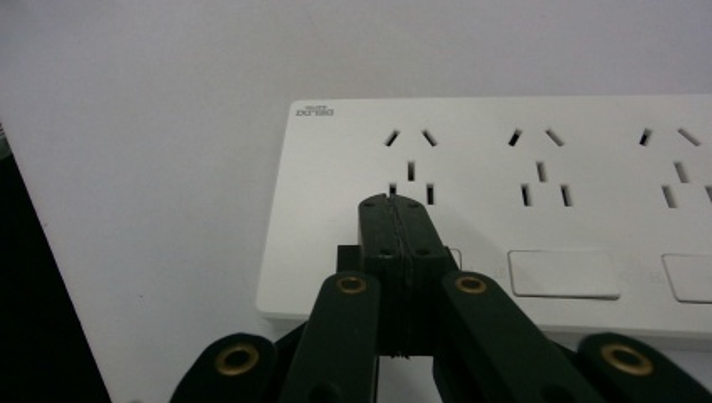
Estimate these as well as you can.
What is the distance between the camera and the power strip at (538, 158)?
Answer:
Roughly 12.5 cm.
What is the distance between the camera and the surface at (44, 244)?
Answer:
Roughly 16.1 cm.
What is the distance between the camera and the surface at (318, 148)?
Answer:
Roughly 13.6 cm.
What is the distance between the camera and the surface at (605, 251)?
Answer:
Roughly 10.9 cm.
What is the distance between the camera and the surface at (135, 222)?
Answer:
Roughly 15.7 cm.
What is the distance between the camera and the surface at (269, 380)?
Answer:
Roughly 5.3 cm.
